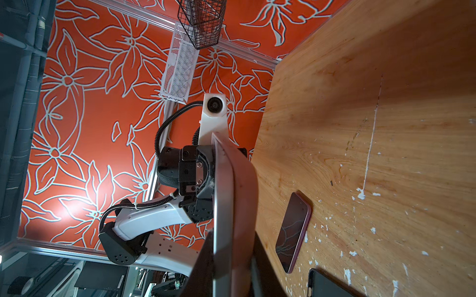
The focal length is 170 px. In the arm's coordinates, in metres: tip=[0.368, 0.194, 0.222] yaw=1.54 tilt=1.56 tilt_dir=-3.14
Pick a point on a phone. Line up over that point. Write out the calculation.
Phone: at (293, 227)
Where the gripper would land: right of the image
Gap right in the image ≈ -0.177 m
Gap up in the image ≈ 0.174 m
Image right, in the arm's axes = (cos(yaw), sin(yaw)) = (cos(1.54), sin(1.54)) = (0.031, 1.000)
Image up, in the arm's axes = (-sin(yaw), cos(yaw)) = (-1.000, 0.031)
Move = gap right × image right + gap up × image up = -0.177 × (0.031, 1.000) + 0.174 × (-1.000, 0.031) = (-0.179, -0.172) m
Target = tip + move = (0.368, 0.194) + (-0.179, -0.172) = (0.189, 0.022) m
Distance to move = √((-0.179)² + (-0.172)²) = 0.248 m
Lined up before the move (within 0.02 m)? 0.248 ≥ 0.02, so no
